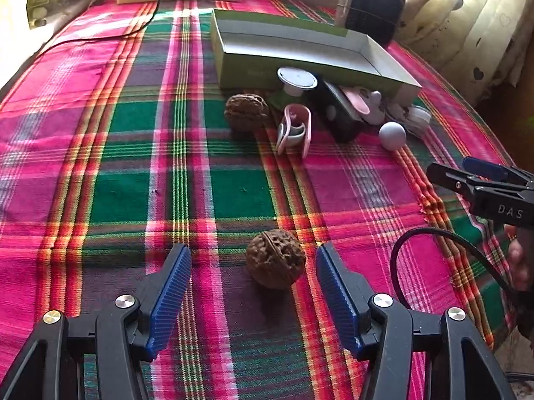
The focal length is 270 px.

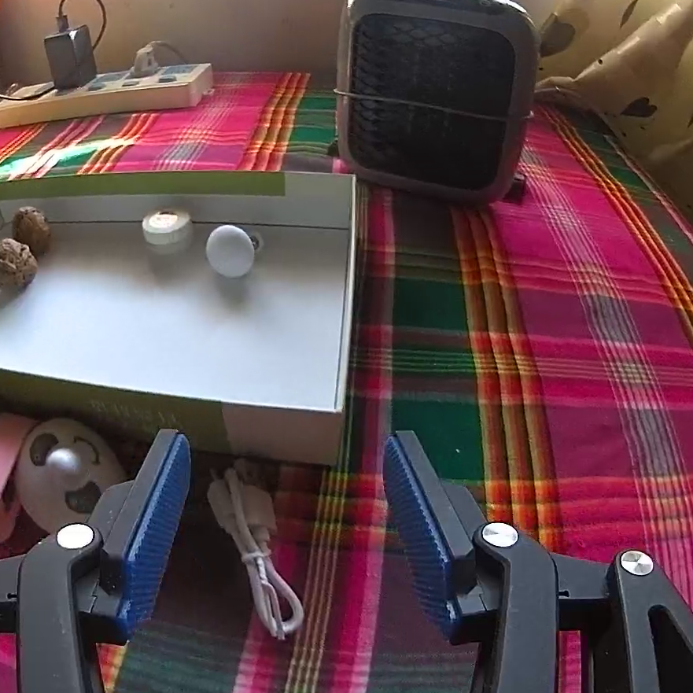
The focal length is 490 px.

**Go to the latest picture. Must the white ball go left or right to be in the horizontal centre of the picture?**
right

